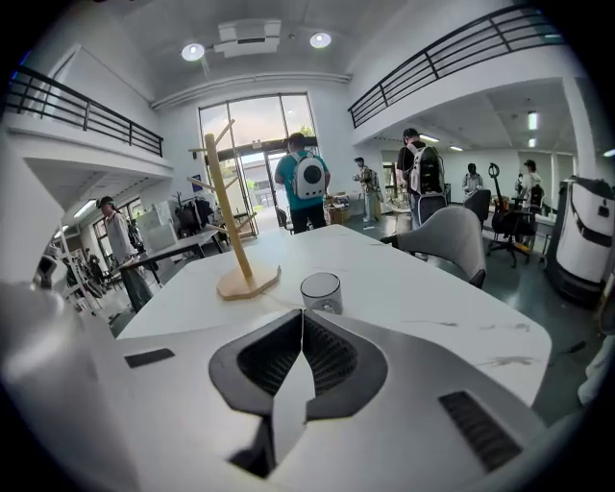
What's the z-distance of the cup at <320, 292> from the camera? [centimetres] 18.0 centimetres
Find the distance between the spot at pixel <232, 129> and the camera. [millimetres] 3256 millimetres
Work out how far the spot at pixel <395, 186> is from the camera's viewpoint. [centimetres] 451.5 centimetres
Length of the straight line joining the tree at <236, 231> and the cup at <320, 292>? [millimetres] 224 millimetres
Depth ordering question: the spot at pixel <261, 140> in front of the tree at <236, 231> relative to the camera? No
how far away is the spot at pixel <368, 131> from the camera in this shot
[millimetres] 3316 millimetres
